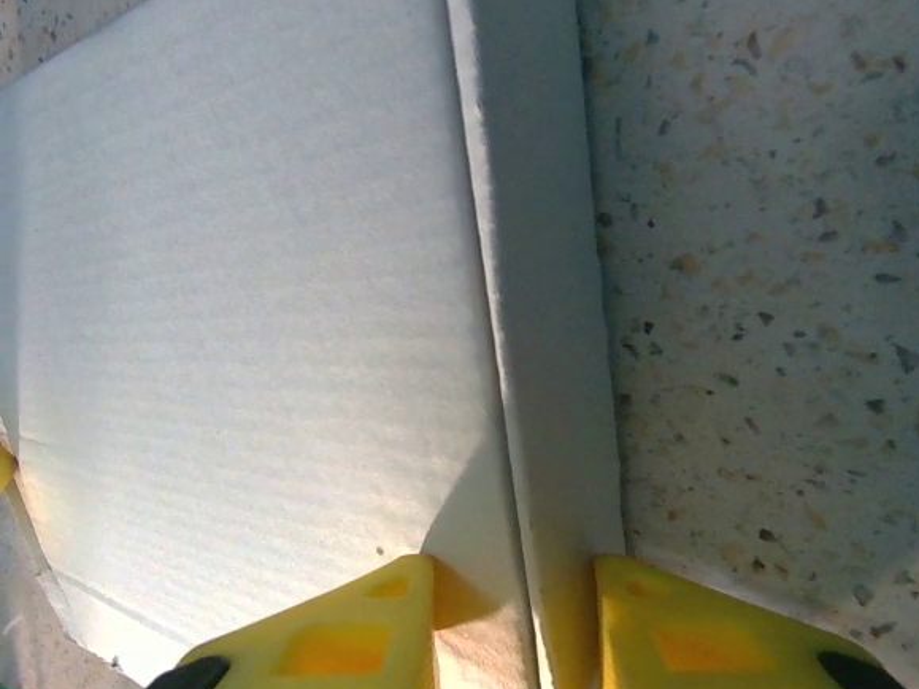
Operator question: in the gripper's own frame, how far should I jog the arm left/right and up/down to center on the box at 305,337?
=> 1.4 inches to the left, 1.1 inches up
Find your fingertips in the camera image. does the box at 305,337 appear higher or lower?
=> higher
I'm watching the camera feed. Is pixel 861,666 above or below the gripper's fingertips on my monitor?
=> below
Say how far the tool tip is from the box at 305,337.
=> approximately 2.1 inches
